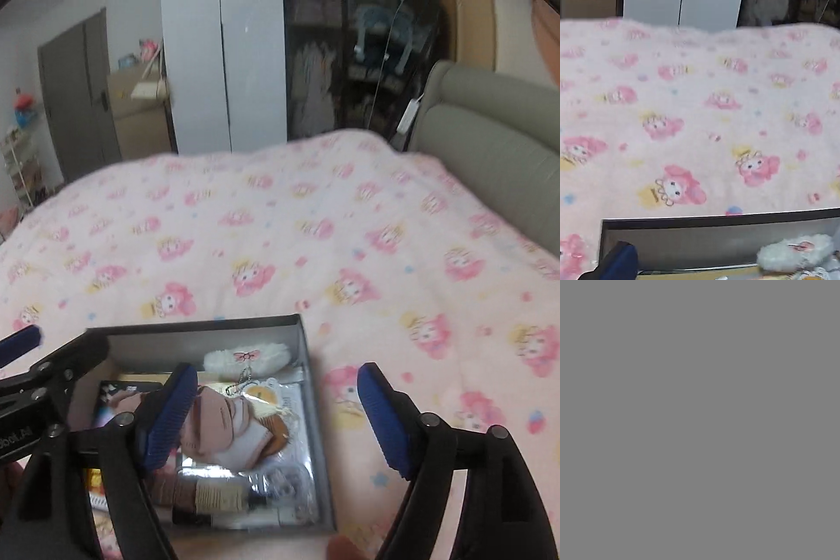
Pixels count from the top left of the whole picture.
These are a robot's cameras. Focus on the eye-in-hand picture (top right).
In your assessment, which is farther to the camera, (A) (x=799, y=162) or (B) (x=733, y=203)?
(A) (x=799, y=162)

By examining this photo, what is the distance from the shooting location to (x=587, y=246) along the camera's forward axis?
330 millimetres

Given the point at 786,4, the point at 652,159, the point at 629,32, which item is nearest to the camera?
the point at 652,159

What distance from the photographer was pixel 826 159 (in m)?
0.498

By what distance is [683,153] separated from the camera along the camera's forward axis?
0.487 m

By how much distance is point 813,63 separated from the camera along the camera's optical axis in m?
0.821

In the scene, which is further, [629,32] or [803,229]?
[629,32]

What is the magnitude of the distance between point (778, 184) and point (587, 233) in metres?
0.318

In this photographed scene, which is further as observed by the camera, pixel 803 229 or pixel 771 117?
pixel 771 117

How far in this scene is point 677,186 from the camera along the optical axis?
1.402 feet

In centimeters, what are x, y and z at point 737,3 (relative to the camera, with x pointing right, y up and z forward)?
(20.8, 89.6, 161.7)

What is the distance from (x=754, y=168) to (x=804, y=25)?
32.41 inches

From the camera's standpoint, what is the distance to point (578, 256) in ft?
1.038

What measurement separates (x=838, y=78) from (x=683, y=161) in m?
0.563

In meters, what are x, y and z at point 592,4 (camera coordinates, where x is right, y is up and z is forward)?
(-0.770, 0.928, 1.616)

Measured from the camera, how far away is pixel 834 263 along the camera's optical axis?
0.307 metres

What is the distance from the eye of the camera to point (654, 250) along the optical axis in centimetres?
29.7

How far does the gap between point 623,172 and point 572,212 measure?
10.8cm

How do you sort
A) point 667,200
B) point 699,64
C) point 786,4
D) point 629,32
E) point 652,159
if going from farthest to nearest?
point 786,4
point 629,32
point 699,64
point 652,159
point 667,200

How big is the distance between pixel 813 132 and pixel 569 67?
67.9cm

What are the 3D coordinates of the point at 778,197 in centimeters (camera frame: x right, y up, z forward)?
(12.8, -9.4, 42.8)

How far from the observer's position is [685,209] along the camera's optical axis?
0.395m

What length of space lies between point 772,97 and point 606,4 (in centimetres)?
150.2
